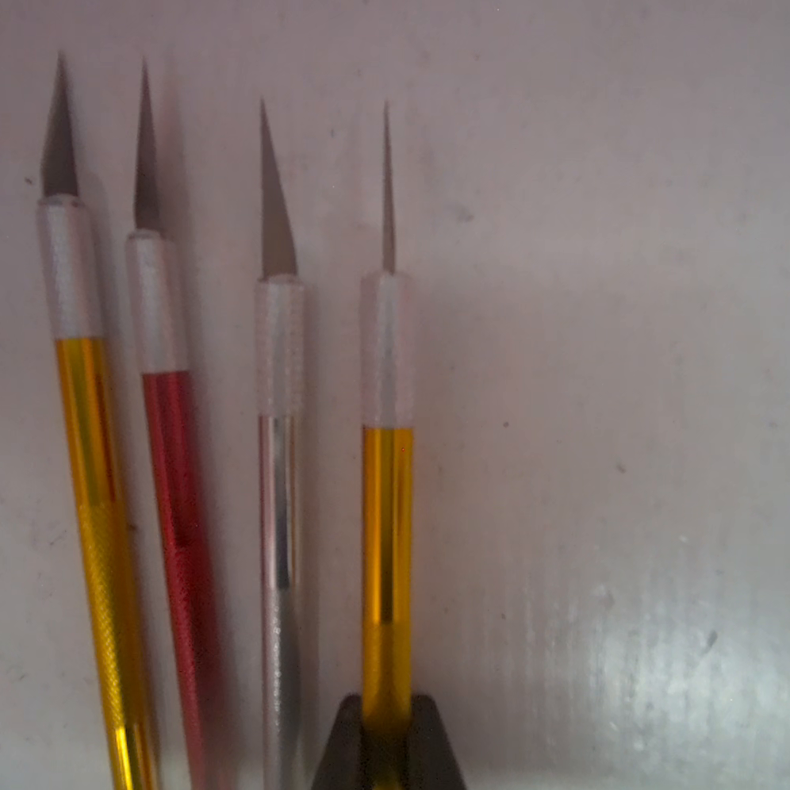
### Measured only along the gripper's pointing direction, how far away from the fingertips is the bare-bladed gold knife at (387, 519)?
about 0.6cm

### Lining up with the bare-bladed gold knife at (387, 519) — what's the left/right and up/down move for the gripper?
right by 0.1cm, up by 3.8cm

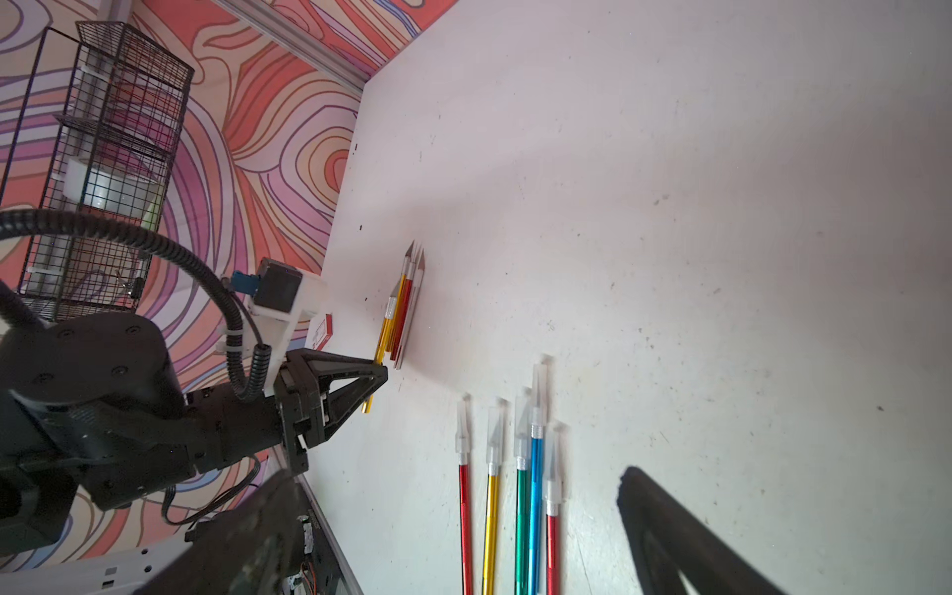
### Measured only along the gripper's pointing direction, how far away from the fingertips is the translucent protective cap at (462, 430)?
about 15.7cm

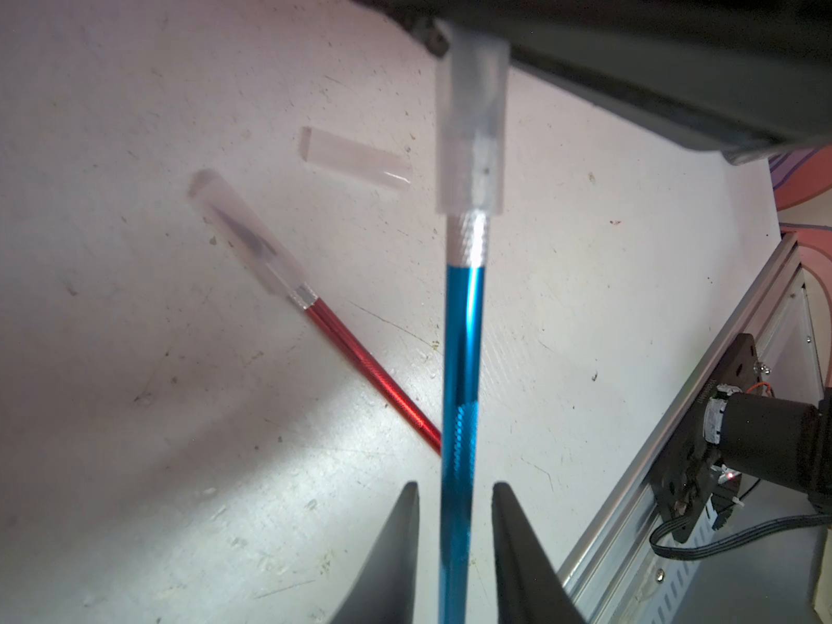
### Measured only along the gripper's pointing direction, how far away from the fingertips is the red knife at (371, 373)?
about 5.4cm

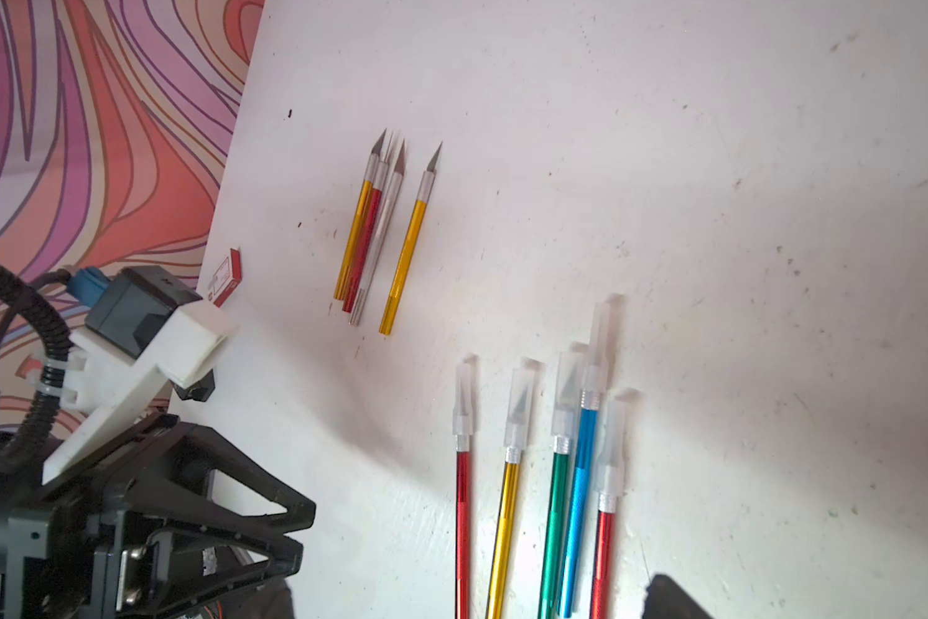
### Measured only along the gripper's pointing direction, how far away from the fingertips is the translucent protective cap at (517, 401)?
about 13.3cm

